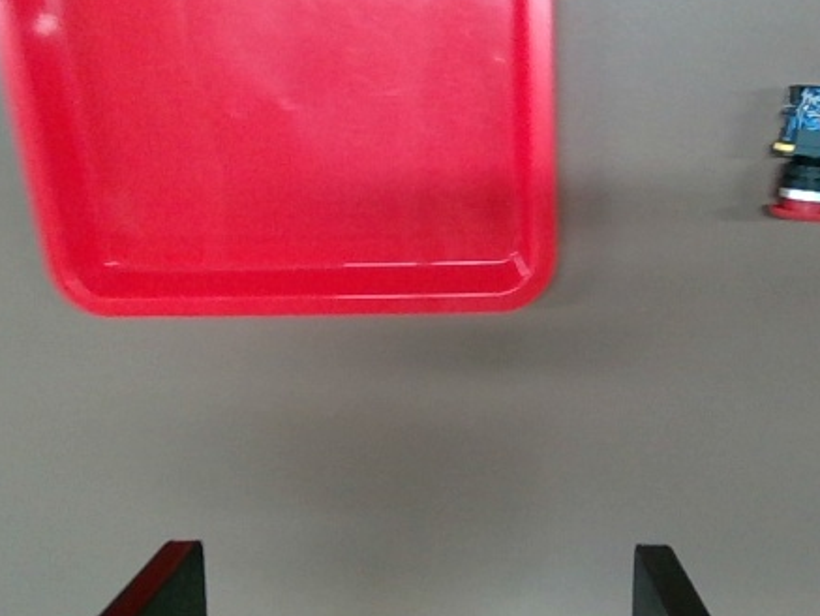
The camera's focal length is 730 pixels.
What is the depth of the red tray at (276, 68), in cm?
44.3
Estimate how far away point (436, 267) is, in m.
0.488
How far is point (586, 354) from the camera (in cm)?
50.4
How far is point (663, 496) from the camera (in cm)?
53.9
